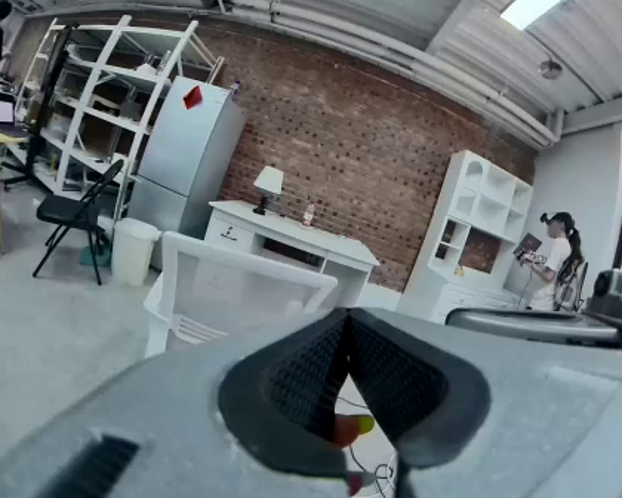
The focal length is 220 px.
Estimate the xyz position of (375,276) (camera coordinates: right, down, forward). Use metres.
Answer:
(0.638, 0.290, 2.210)

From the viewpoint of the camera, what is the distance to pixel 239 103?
1.891 metres

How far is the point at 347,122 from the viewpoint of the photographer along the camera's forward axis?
1876 millimetres

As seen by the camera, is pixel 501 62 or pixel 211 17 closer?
pixel 501 62

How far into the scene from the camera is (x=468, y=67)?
1454 mm

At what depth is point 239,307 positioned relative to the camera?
633 mm

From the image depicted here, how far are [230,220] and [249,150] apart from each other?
2.984ft

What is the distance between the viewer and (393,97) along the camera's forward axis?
178.0cm

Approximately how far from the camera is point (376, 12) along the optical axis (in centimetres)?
130.1

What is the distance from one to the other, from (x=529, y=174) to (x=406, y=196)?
1745 millimetres

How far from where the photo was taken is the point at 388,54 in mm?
1451

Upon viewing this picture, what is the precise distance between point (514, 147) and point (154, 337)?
3.389 meters

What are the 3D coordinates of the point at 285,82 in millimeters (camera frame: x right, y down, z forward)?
(-309, -1610, 1817)

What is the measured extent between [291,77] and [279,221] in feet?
4.793

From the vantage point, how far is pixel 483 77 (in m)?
1.480

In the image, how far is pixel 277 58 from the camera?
69.19 inches

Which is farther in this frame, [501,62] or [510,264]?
[510,264]

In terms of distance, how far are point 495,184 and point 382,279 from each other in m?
1.518

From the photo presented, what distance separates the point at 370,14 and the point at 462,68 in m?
1.143

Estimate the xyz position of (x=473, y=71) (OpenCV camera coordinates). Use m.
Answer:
(1.684, -1.806, 1.479)

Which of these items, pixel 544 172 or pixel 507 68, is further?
pixel 544 172
